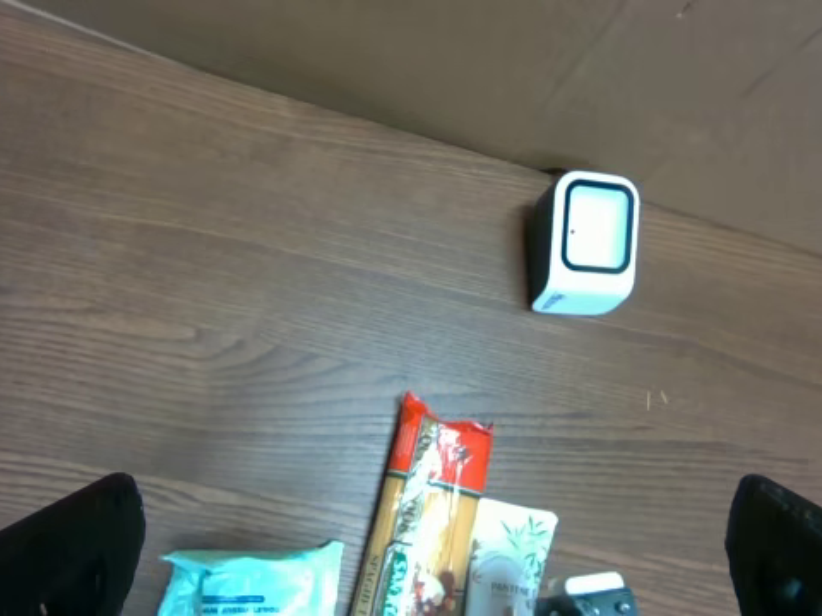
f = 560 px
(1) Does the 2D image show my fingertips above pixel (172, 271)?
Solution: no
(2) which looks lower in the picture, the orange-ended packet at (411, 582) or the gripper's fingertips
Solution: the orange-ended packet at (411, 582)
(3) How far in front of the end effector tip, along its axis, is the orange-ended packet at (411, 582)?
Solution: 22.1 cm
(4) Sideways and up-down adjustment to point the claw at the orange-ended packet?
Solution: 1.3 cm to the left; 30.6 cm down
